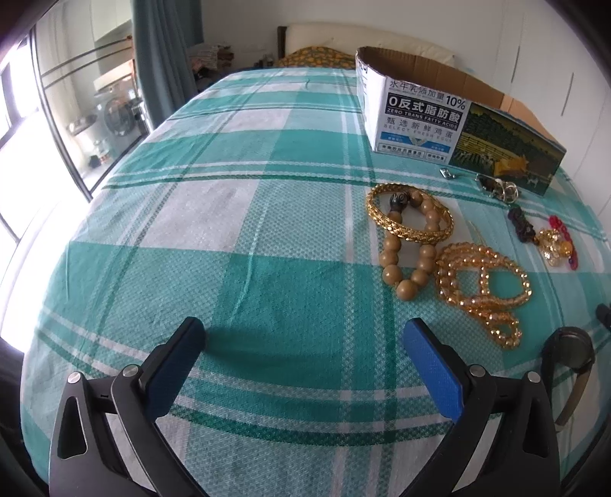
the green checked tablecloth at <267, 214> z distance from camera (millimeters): 160
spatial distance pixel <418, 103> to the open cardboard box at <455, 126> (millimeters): 46
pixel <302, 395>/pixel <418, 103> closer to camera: pixel <302, 395>
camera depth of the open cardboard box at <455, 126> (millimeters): 169
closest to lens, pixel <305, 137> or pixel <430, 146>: pixel <430, 146>
